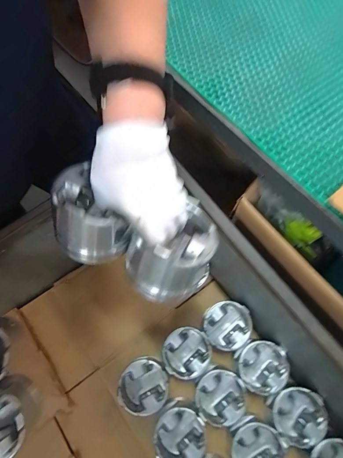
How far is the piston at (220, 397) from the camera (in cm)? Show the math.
Edges: (219, 368), (219, 427)
Real size ≈ 12.3 cm
Apparent size = 427 - 368 = 59 px
Focal length ≈ 270 px
Distance = focal length × real size / apparent size = 270 × 12.3 / 59 = 56.3 cm
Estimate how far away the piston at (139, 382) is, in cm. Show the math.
Edges: (142, 356), (142, 416)
Real size ≈ 12.9 cm
Apparent size = 416 - 356 = 60 px
Distance = focal length × real size / apparent size = 270 × 12.9 / 60 = 58.0 cm
